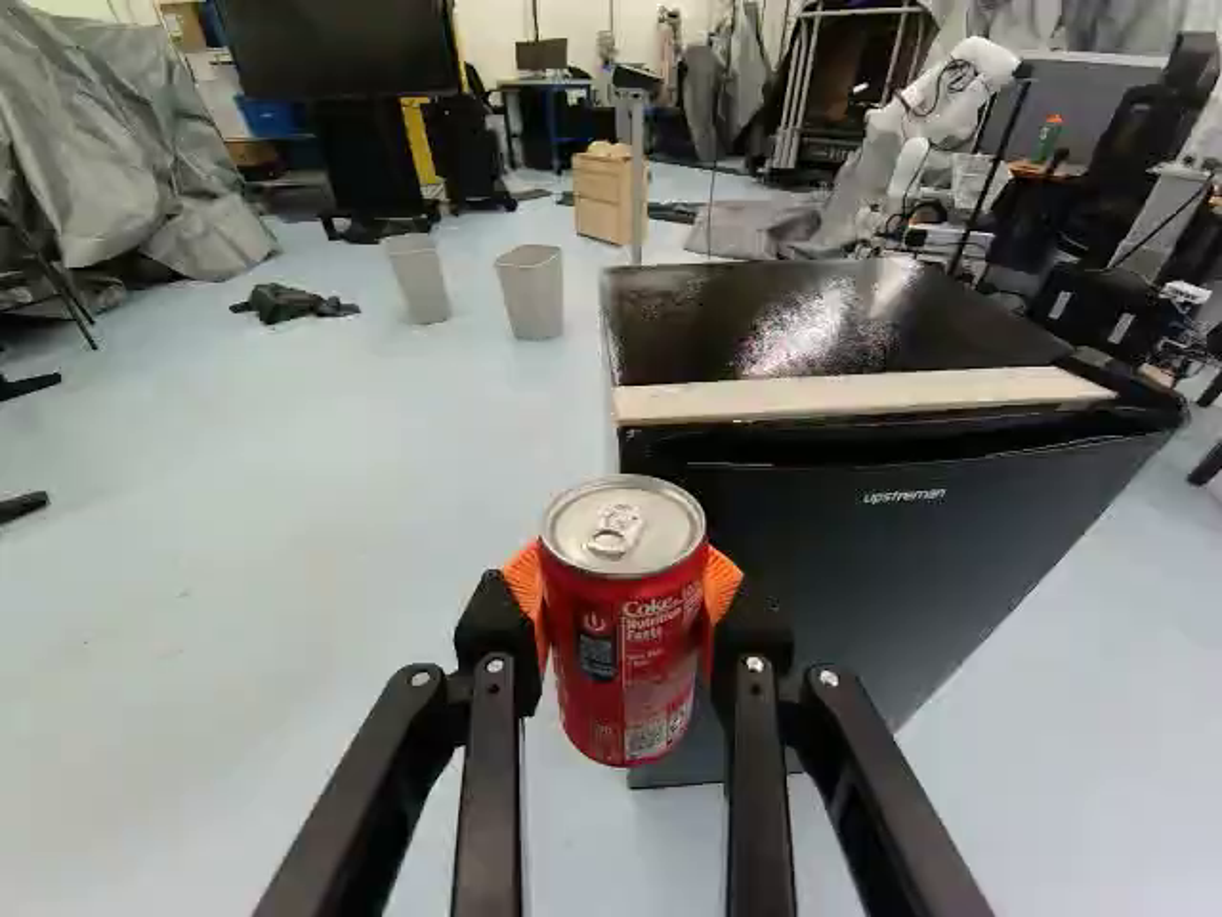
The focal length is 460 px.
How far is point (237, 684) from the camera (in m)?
0.958
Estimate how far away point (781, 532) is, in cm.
39.7
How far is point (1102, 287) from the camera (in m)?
1.236
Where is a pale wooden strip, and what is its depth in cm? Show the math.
Pixel: (940, 390)
Opposite edges: (616, 405), (1096, 384)
Size in pixels = √((1096 - 616)² + (405 - 384)²) = 480 px
Actual size ≈ 42.6 cm
Distance from the camera = focal length × actual size / size in pixels = 460 × 42.6 / 480 = 40.8 cm
